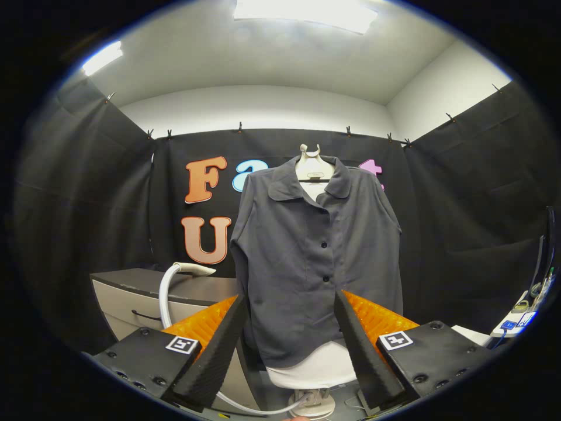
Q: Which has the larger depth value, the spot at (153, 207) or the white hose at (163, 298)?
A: The spot at (153, 207).
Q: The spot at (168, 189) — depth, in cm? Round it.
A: That's 115 cm.
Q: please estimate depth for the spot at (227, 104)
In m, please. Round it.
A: Close to 1.90 m.
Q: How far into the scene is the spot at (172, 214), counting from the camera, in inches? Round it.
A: The camera is 45 in from the spot at (172, 214).
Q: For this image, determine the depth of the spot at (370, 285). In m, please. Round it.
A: The depth is 0.43 m.
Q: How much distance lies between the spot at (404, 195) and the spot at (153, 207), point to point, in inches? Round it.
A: I'd say 69 in.
